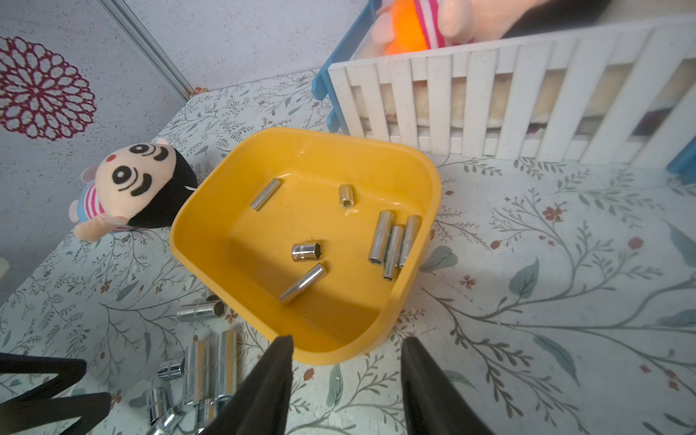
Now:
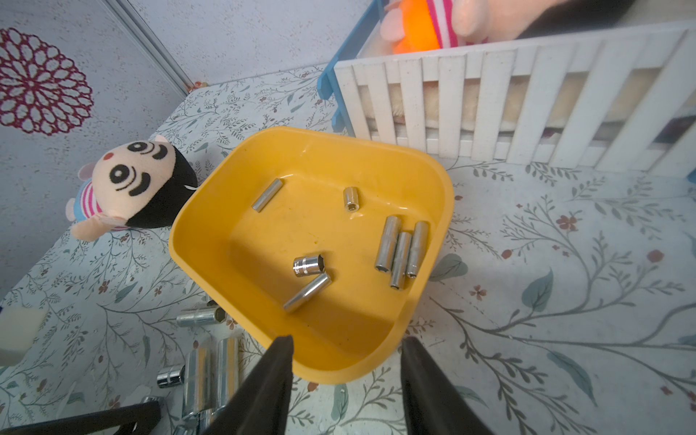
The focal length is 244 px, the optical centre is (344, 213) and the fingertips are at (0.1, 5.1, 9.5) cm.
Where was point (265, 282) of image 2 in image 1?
[262, 277]
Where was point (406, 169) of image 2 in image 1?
[398, 165]
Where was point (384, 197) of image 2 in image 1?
[378, 193]
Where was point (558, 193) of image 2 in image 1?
[544, 186]
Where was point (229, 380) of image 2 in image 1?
[228, 371]
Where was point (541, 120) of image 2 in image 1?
[526, 116]
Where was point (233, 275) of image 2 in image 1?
[232, 271]
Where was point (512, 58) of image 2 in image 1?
[494, 56]
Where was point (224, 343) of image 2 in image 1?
[223, 336]
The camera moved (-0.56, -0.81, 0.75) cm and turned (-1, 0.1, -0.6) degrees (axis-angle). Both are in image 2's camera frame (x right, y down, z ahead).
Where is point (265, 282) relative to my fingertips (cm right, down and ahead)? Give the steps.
In image 1: (262, 277)
Lens distortion: small
Without the rotation = (262, 277) rotated by (1, -0.1, 0.6) degrees = (261, 272)
Shift in y = 272 - 282 = -10 px
Pixels from centre = 272 - 213 = 59 px
Depth = (focal length · move down - pixels from centre · move ahead) / shift = (244 · (-0.81) - 59 · 0.75) / (-10) = (-197.64 - 44.25) / (-10) = -241.89 / (-10) = 24.2 cm
Right of the camera ≈ -7.9 cm
Down from the camera ≈ 6.4 cm
Offset = (right, down, depth) - fingertips = (-7.9, 6.4, 24.2) - (0.1, 5.1, 9.5) = (-8.0, 1.3, 14.7) cm
Is that point where the fingertips would close? no
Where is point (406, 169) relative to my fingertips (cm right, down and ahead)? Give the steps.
In image 1: (398, 165)
Lens distortion: small
Without the rotation = (398, 165) rotated by (1, -0.1, 0.6) degrees = (398, 161)
Shift in x = 398 - 406 = -8 px, too small to triangulate
Estimated depth ≈ 20.6 cm
Right of the camera ≈ 5.3 cm
Down from the camera ≈ -3.5 cm
Offset = (right, down, depth) - fingertips = (5.3, -3.5, 20.6) - (0.1, 5.1, 9.5) = (5.2, -8.6, 11.1) cm
Is that point where the fingertips would close? no
